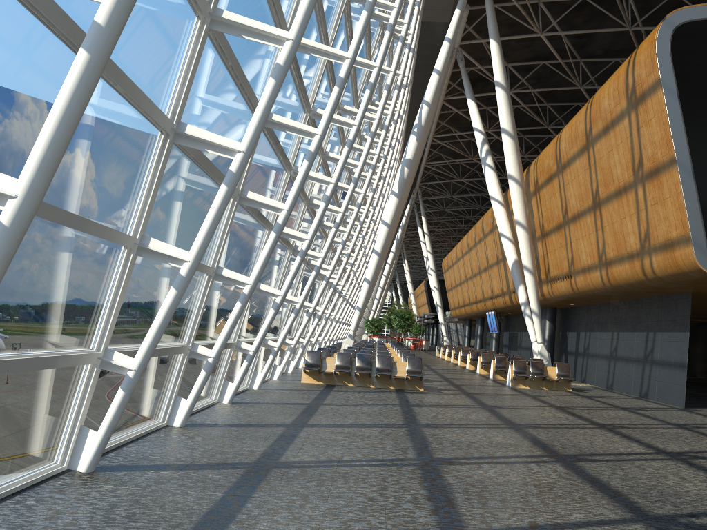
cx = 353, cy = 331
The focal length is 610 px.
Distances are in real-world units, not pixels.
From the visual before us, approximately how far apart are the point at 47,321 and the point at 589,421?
10.0 meters

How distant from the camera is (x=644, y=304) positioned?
18.6 metres

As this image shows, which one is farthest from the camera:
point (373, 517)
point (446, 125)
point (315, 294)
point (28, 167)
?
point (446, 125)

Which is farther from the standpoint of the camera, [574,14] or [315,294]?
[574,14]

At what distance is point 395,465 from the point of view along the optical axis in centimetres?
681

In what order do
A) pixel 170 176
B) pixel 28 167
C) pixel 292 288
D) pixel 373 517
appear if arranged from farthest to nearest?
pixel 292 288 > pixel 170 176 > pixel 373 517 > pixel 28 167

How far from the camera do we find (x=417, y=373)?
52.9 ft

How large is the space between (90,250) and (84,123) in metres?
1.09

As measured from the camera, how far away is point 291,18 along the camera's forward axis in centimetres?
836

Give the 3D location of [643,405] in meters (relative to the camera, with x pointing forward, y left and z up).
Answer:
(15.89, -7.56, -1.94)

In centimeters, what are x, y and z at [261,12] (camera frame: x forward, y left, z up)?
(717, 109, 376)

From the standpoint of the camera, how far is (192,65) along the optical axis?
564 centimetres

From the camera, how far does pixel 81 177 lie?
4561 mm

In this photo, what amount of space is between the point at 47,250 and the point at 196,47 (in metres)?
2.53

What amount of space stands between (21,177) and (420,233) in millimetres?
58045

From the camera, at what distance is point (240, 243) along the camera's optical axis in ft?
31.3

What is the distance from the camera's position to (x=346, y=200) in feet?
44.9

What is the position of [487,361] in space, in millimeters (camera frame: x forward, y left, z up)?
(25197, -5530, -1280)

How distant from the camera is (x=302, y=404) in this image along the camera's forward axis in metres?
11.6

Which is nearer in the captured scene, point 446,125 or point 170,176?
point 170,176

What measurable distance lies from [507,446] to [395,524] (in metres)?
4.15

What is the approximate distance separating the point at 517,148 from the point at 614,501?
1859 cm

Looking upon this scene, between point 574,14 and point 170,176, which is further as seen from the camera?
point 574,14
